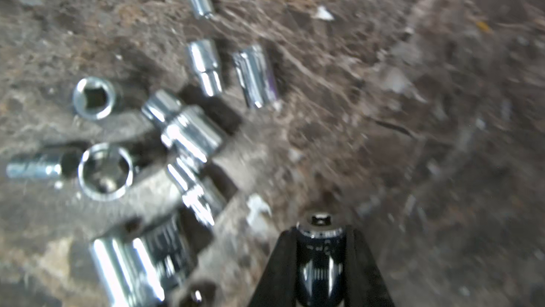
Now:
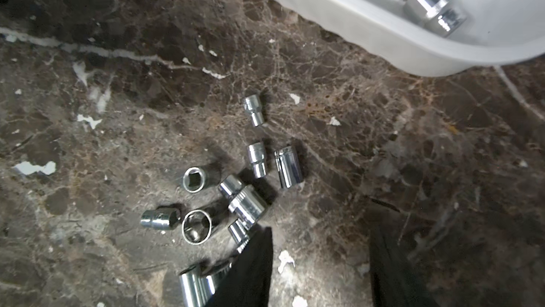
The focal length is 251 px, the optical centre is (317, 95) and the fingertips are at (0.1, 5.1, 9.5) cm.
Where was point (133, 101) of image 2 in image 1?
out of view
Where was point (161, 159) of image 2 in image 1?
[40, 73]
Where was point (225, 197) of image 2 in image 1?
[157, 126]
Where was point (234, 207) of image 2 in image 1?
[172, 139]
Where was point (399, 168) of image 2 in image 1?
[413, 79]
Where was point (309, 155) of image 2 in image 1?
[287, 63]
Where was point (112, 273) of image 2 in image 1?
out of view
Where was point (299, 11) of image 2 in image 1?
out of view
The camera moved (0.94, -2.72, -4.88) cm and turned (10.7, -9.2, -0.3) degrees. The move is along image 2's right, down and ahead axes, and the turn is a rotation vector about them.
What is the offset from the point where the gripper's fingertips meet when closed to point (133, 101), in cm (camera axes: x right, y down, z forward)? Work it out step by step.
In image 1: out of view, so can't triangulate
Depth by eye ≈ 17.1 cm
Right of the camera = (x − centre x) × depth / focal length = (133 − 317) × 17.1 / 251 = -12.5 cm
Down from the camera = (y − centre y) × depth / focal length = (101 − 95) × 17.1 / 251 = 0.4 cm
From the fingertips = (right, down, depth) − fingertips = (-12.5, 0.4, 17.1) − (0.1, 5.1, 9.5) = (-12.6, -4.7, 7.6) cm
Is that point where the fingertips would close? no
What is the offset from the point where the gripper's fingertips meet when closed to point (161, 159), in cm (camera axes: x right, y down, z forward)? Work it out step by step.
In image 1: (40, 73)
Lens distortion: small
With the camera's turn undone = (40, 73) rotated by (-10.7, 9.2, 0.3) degrees = (116, 119)
Shift in x = 116 − 161 = -45 px
Pixels from centre = 116 − 317 = -201 px
Depth = (focal length × move right − pixels from centre × move ahead) / shift = (251 × 0.94 − (-201) × (-4.88)) / (-45) = (235.94 − 980.88) / (-45) = -744.94 / (-45) = 16.6 cm
Right of the camera ≈ -10.3 cm
Down from the camera ≈ 3.9 cm
From the fingertips = (right, down, depth) − fingertips = (-10.3, 3.9, 16.6) − (0.1, 5.1, 9.5) = (-10.4, -1.2, 7.1) cm
Is that point where the fingertips would close? no
